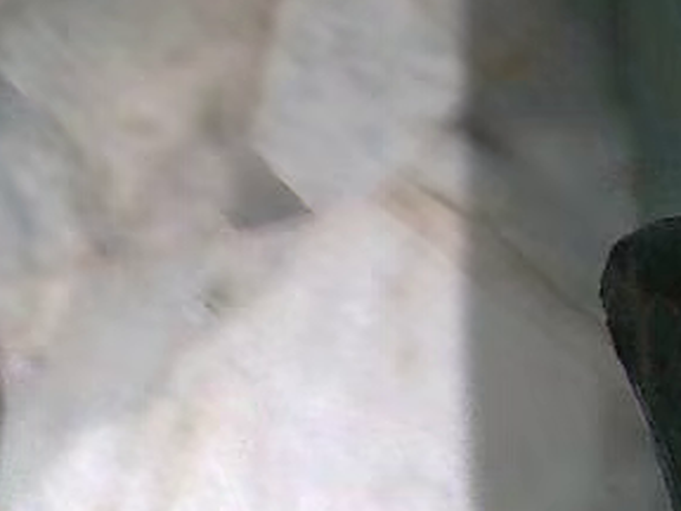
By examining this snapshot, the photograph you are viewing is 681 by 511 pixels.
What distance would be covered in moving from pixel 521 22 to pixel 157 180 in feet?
0.985

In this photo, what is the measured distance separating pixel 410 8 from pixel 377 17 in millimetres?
27

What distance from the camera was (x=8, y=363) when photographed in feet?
2.043

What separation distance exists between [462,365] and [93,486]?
0.271 meters

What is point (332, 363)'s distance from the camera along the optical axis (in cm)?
68.5

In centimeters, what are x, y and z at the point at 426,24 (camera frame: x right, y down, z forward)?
(6.1, -16.9, 70.8)

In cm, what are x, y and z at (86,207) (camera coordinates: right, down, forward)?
(-17.3, -3.3, 63.7)

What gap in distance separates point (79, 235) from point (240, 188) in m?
0.115

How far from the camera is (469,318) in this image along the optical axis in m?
0.714

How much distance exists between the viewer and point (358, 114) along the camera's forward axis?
0.691 m

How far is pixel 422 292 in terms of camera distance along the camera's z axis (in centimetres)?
70.4

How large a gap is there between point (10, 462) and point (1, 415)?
0.032 meters

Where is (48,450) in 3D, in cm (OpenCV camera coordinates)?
(-19.5, 12.9, 63.1)

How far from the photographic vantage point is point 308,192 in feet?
2.230

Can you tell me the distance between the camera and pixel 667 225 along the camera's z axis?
0.101m

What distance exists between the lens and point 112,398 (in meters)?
0.642

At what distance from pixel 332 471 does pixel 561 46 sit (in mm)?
358

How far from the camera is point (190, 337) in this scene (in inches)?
25.86
